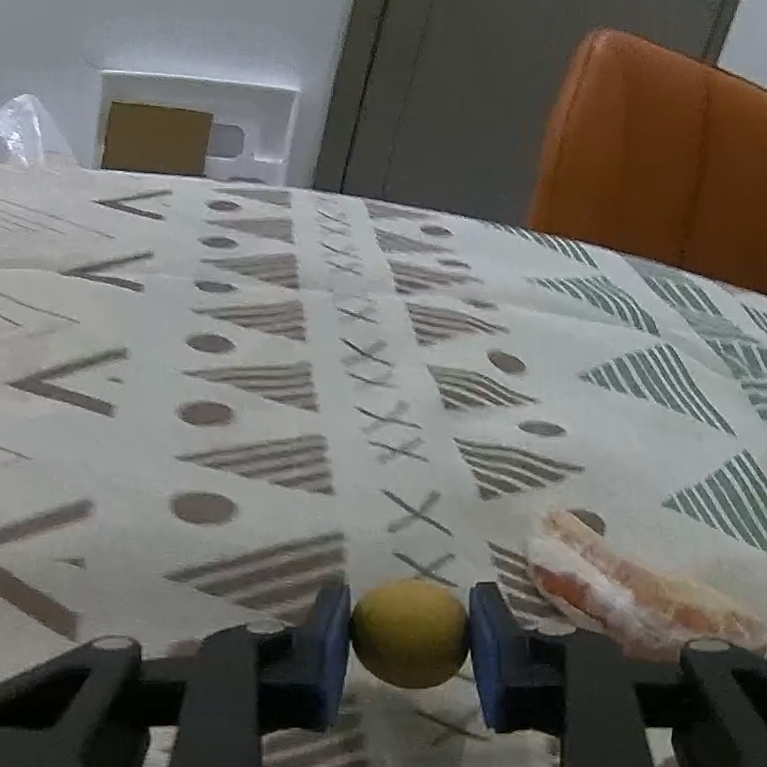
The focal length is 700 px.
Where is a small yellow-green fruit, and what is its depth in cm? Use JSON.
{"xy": [407, 626], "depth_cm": 12.9}
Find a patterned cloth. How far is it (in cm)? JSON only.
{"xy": [56, 410], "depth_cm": 21.2}
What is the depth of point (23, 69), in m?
1.284
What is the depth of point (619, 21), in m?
1.402
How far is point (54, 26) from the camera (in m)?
1.239
